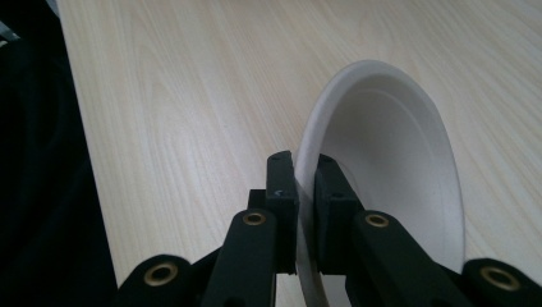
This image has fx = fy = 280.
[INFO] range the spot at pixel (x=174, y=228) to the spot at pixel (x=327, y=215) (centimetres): 14.8
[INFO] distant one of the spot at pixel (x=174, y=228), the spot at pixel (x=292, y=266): spot at pixel (x=174, y=228)
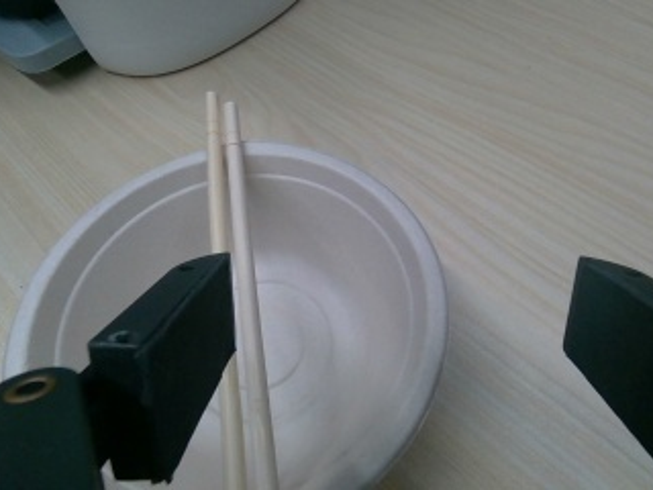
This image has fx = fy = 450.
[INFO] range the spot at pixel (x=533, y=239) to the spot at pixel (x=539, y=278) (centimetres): 2.0
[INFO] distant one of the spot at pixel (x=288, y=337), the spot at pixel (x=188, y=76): spot at pixel (x=188, y=76)
